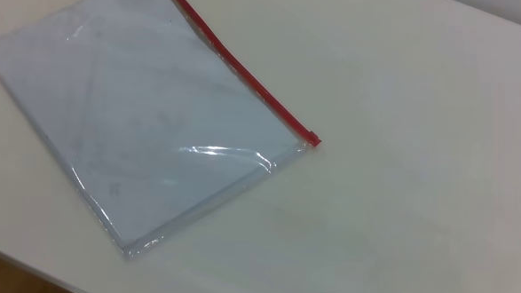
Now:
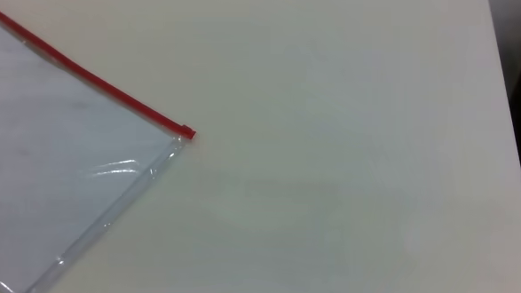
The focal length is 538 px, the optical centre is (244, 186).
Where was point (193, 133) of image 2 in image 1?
[318, 142]
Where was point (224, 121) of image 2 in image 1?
[351, 138]
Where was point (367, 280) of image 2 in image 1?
out of view
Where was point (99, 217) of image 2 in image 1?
[213, 195]
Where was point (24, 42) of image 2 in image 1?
[186, 18]
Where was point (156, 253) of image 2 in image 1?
[256, 244]
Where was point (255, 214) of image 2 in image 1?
[358, 236]
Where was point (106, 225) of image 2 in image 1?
[217, 203]
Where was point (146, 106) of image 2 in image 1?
[281, 104]
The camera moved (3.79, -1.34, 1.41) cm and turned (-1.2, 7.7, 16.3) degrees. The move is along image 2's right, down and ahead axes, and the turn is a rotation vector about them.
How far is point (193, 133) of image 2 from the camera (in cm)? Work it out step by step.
Same point in image 1: (318, 142)
Lens distortion: small
Corrected for the turn = (318, 142) rotated by (1.2, -7.7, -16.3) degrees = (229, 122)
Parallax in x = 229 - 193 = 36 px
Pixels from centre = 229 - 244 = -15 px
Depth = (focal length * move right - pixels from centre * move ahead) / parallax = (538 * 3.79 - (-15) * 1.41) / 36 = (2039.02 - (-21.15)) / 36 = 2060.17 / 36 = 57.2 cm
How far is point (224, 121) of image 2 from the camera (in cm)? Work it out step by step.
Same point in image 1: (351, 138)
Lens distortion: small
Corrected for the turn = (351, 138) rotated by (1.2, -7.7, -16.3) degrees = (259, 110)
Parallax in x = 259 - 224 = 35 px
Pixels from centre = 259 - 244 = 15 px
Depth = (focal length * move right - pixels from centre * move ahead) / parallax = (538 * 3.79 - 15 * 1.41) / 35 = (2039.02 - 21.15) / 35 = 2017.87 / 35 = 57.7 cm
